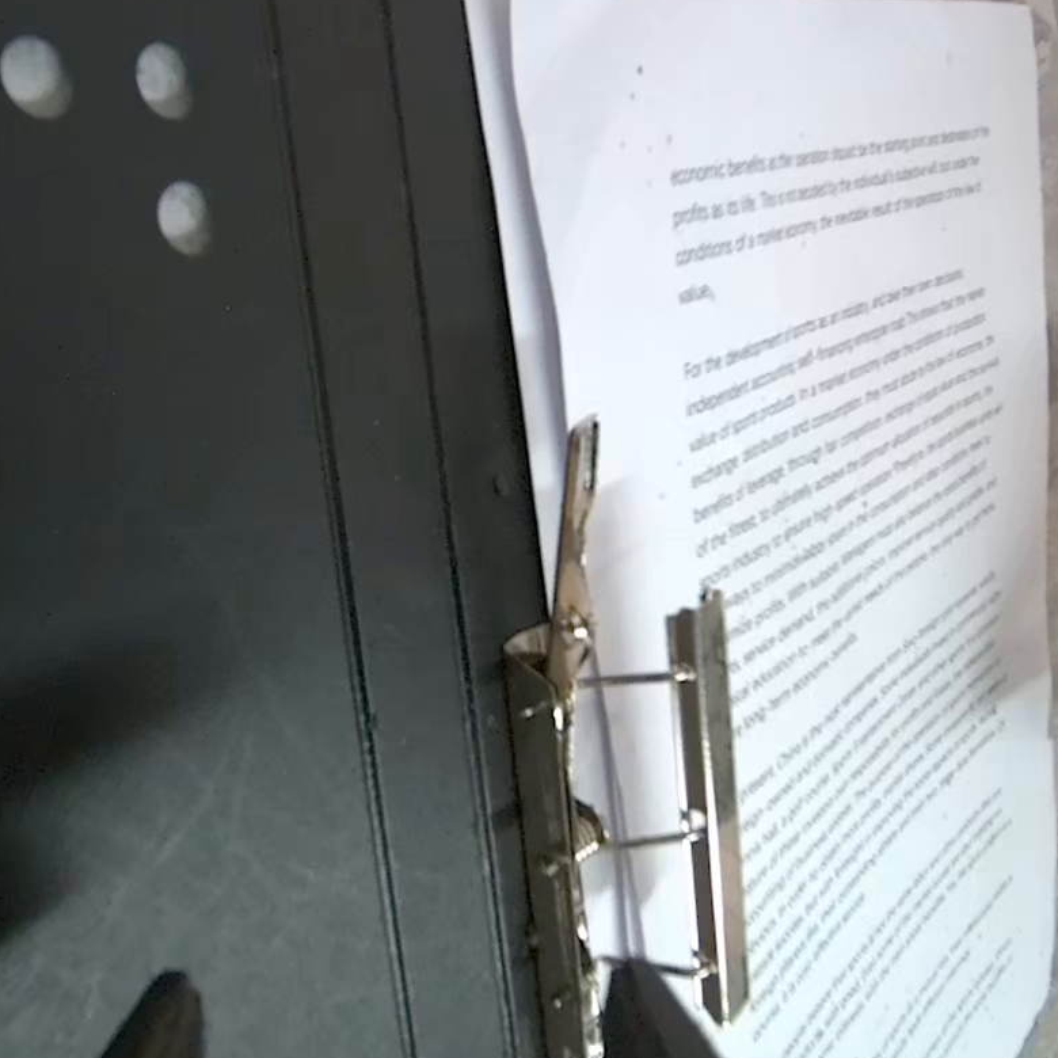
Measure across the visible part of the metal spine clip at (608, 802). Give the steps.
Physical span ≈ 3.9 cm
Endpoints: (521, 810), (736, 792)
Apparent span = √((736 − 521)² + (810 − 792)²) = 216 px
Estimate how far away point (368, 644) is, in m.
0.132
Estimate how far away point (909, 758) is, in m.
0.240
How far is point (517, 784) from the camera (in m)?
0.152
